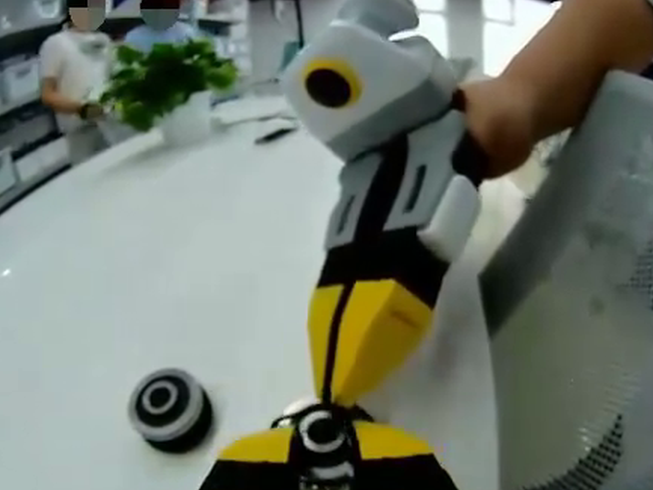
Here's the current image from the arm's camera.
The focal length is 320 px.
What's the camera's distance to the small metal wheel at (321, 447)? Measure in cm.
11.0 centimetres
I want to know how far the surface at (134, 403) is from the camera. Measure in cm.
12.4 centimetres
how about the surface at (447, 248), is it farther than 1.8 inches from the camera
yes
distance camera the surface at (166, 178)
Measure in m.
0.501 metres
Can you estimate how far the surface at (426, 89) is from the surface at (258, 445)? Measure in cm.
15.2 centimetres
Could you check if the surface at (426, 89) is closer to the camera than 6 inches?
yes
